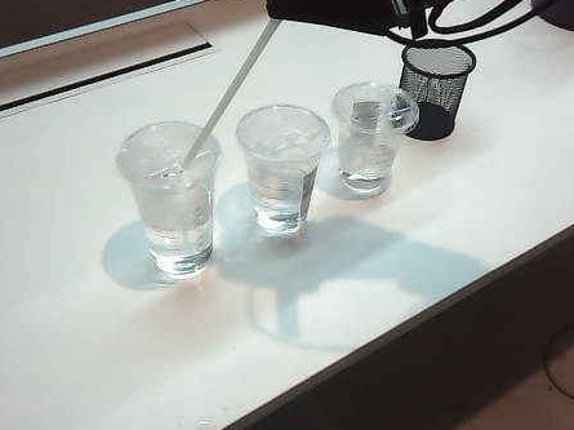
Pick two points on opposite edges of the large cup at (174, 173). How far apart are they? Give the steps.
True span ~ 15.5 cm
Edge pixels: (156, 123), (207, 259)
Apparent span = sqrt((207 - 156)**2 + (259 - 123)**2) = 145 px
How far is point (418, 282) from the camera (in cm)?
62.4
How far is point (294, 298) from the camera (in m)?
0.608
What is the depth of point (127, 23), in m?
0.992
